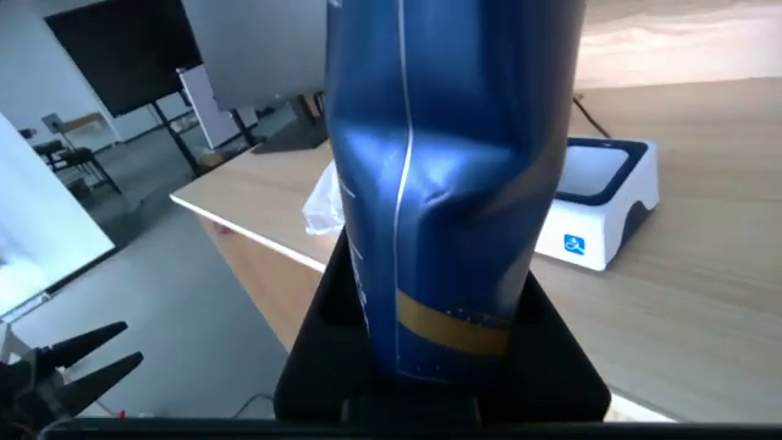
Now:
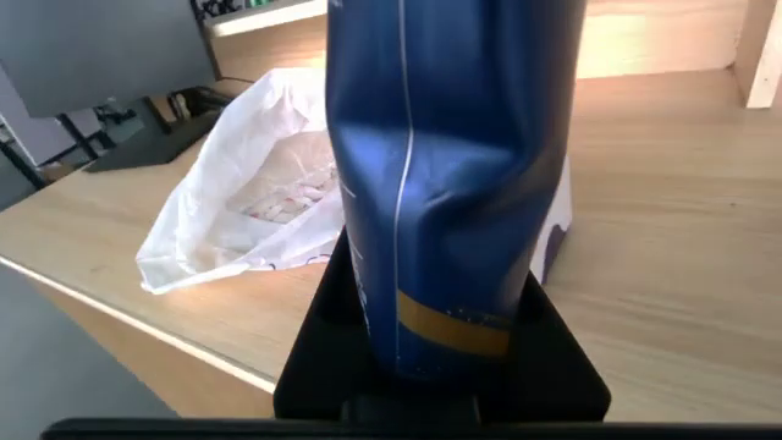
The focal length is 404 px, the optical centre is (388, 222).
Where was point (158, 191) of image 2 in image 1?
[309, 169]
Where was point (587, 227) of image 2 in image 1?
[672, 210]
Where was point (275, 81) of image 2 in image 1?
hidden
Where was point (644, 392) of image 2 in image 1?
[693, 327]
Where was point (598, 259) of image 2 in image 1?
[676, 234]
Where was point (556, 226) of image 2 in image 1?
[639, 205]
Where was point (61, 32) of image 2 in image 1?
[250, 45]
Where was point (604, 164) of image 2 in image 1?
[701, 159]
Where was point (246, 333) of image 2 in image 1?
hidden
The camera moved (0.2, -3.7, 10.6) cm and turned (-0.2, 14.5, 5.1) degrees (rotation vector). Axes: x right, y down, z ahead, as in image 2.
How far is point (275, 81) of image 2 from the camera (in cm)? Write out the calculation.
In image 1: hidden, so can't triangulate
Depth ≈ 51.4 cm
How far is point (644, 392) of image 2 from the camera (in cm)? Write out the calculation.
In image 1: (693, 327)
Lens distortion: small
With the camera's turn undone = (693, 327) rotated by (0.2, -14.5, -5.1) degrees = (562, 292)
Parallax in y = 292 − 392 = -100 px
Pixels from centre = 292 − 222 = 70 px
Depth = (focal length × move down − pixels from centre × move ahead) / parallax = (404 × (-3.7) − 70 × 10.6) / (-100) = (-1494.8 − 742) / (-100) = -2236.8 / (-100) = 22.4 cm
